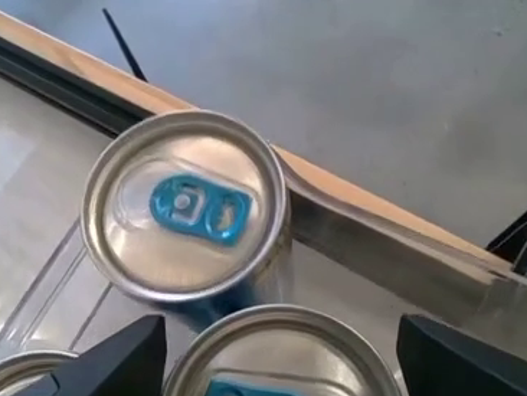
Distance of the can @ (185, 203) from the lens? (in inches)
4.4 in or so.
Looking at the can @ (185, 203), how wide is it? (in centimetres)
That'd be about 4.9 cm.
